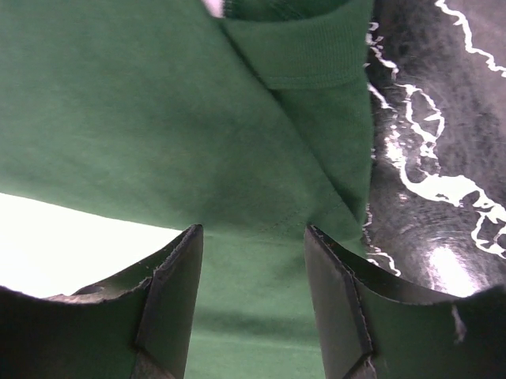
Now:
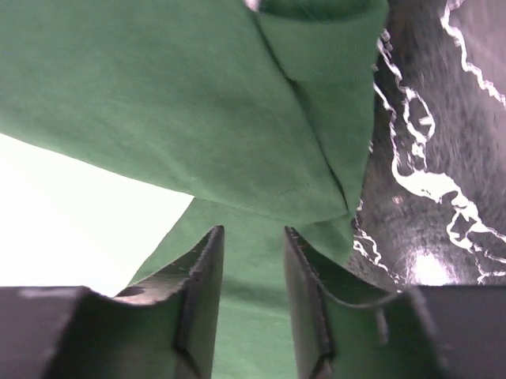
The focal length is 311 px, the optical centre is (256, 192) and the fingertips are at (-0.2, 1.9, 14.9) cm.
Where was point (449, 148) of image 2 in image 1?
[463, 144]
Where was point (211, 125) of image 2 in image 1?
[191, 152]
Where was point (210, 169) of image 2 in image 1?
[197, 201]
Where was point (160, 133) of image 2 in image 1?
[136, 167]
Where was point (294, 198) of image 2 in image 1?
[296, 225]
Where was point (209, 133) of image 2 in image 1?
[189, 160]
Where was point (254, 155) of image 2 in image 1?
[243, 179]
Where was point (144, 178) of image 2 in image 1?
[126, 218]
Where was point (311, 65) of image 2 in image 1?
[293, 70]
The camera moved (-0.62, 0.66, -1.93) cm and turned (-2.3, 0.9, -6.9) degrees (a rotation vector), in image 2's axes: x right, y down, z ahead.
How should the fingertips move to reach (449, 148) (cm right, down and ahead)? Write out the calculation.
Same point in image 1: (463, 144)
Lens distortion: small
With the camera's turn undone = (463, 144) rotated by (2.3, -0.9, 6.9) degrees = (462, 157)
Shift in x = 462 - 449 = 13 px
Pixels from centre = 462 - 256 = 206 px
Depth = (focal length * move right - pixels from centre * move ahead) / shift = (311 * (-0.62) - 206 * (-1.93)) / 13 = (-192.82 - (-397.58)) / 13 = 204.76 / 13 = 15.8 cm
Right of the camera ~ 10.0 cm
Down from the camera ~ -2.3 cm
From the fingertips = (right, down, depth) - fingertips = (10.0, -2.3, 15.8) - (-0.2, 1.9, 14.9) = (10.2, -4.2, 0.9) cm
Would the fingertips close on that exact spot? no
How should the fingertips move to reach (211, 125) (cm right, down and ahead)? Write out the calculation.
Same point in image 1: (191, 152)
Lens distortion: small
With the camera's turn undone = (191, 152) rotated by (2.3, -0.9, 6.9) degrees = (192, 131)
Shift in x = 192 - 211 = -19 px
Pixels from centre = 192 - 256 = -64 px
Depth = (focal length * move right - pixels from centre * move ahead) / shift = (311 * (-0.62) - (-64) * (-1.93)) / (-19) = (-192.82 - 123.52) / (-19) = -316.34 / (-19) = 16.6 cm
Right of the camera = (x - centre x) * depth / focal length = (211 - 256) * 16.6 / 311 = -2.4 cm
Down from the camera = (y - centre y) * depth / focal length = (125 - 192) * 16.6 / 311 = -3.6 cm
From the fingertips = (right, down, depth) - fingertips = (-2.4, -3.6, 16.6) - (-0.2, 1.9, 14.9) = (-2.2, -5.5, 1.7) cm
Would the fingertips close on that exact spot? no
